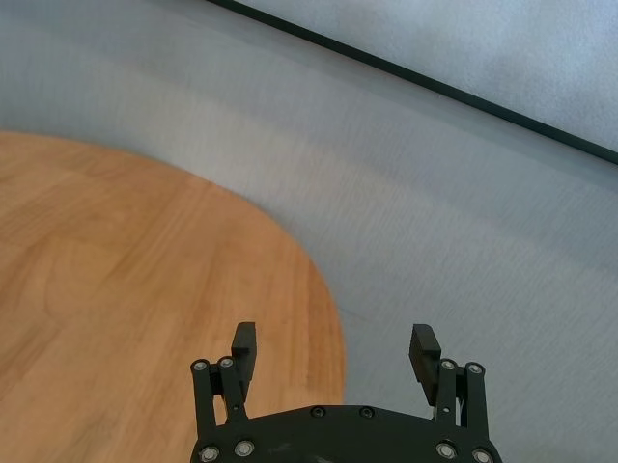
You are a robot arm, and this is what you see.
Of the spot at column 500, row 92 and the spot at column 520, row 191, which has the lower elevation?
The spot at column 520, row 191.
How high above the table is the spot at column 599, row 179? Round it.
About 21 centimetres.
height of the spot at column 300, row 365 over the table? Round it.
About 0 centimetres.
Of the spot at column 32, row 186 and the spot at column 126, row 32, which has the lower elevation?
The spot at column 32, row 186.
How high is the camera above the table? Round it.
About 25 centimetres.
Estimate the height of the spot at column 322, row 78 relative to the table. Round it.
About 20 centimetres.
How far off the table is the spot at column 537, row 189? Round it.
About 18 centimetres.
